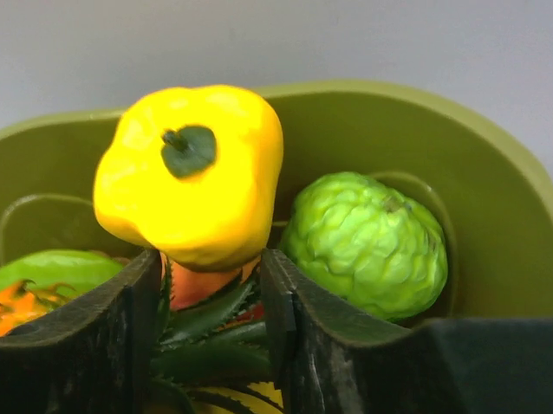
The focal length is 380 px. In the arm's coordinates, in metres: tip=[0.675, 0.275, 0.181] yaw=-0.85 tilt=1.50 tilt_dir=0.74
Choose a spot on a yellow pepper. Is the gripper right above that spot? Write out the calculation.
Yellow pepper: at (191, 162)
Going straight down, the gripper lands at: (211, 256)
Error right in the picture ≈ 0.005 m (measured in the arm's xy plane; from this camera angle, the point appears left of the landing spot)
Error up in the picture ≈ 0.012 m
Picture right, in the arm's axes = (cos(yaw), sin(yaw)) = (cos(-0.85), sin(-0.85)) = (0.660, -0.751)
Picture up, in the arm's axes = (-sin(yaw), cos(yaw)) = (0.751, 0.660)
Move = error right × picture right + error up × picture up = 0.005 × (0.660, -0.751) + 0.012 × (0.751, 0.660) = (0.012, 0.004) m
New position = tip + move = (0.675, 0.275) + (0.012, 0.004) = (0.687, 0.279) m
Distance to move = √(0.012² + 0.004²) = 0.013 m
Lined up (within 0.02 m)? 0.013 < 0.02, so yes
